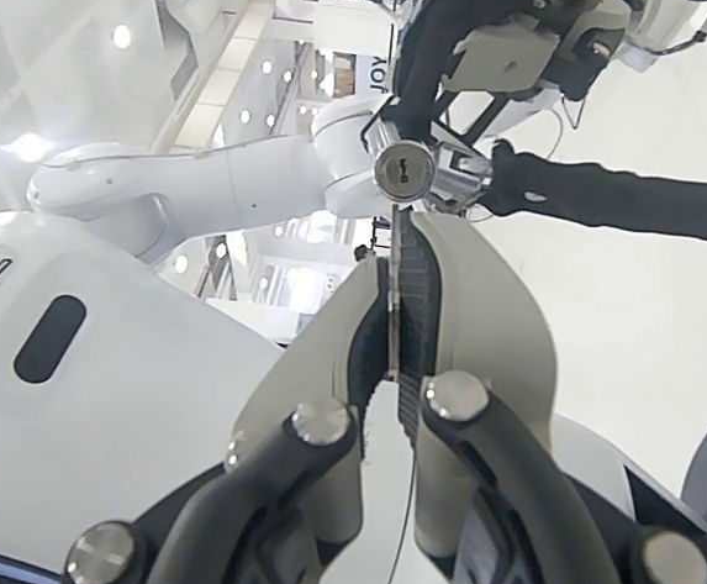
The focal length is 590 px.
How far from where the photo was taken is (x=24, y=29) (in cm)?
393.0

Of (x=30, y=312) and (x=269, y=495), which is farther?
(x=30, y=312)

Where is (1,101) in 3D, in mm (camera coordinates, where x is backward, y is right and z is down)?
(-3880, -2370, -1284)

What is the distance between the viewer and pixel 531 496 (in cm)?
7.4

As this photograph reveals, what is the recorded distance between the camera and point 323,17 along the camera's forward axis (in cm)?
579.8

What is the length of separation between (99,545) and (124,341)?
40.6 cm

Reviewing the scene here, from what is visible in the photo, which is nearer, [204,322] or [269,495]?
[269,495]

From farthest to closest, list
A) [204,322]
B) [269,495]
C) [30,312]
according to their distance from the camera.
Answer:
[204,322] > [30,312] > [269,495]

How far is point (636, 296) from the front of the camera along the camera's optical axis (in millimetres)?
1804

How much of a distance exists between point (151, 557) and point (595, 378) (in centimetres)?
209.7

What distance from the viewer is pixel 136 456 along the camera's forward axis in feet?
1.332

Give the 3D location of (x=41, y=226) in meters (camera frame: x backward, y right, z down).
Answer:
(-0.480, -0.254, -0.054)

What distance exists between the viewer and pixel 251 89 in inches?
235.42

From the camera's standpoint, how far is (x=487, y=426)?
85mm

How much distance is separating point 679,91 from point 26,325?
1.968m

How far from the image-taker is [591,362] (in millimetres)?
2038

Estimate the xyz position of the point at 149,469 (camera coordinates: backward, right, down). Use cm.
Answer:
(-40.7, -13.6, 12.0)

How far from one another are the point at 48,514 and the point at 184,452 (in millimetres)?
93

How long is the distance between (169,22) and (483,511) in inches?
249.70

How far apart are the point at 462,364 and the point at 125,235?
2.080 ft

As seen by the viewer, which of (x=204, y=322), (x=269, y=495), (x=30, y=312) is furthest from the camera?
(x=204, y=322)

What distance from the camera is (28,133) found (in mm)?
4169
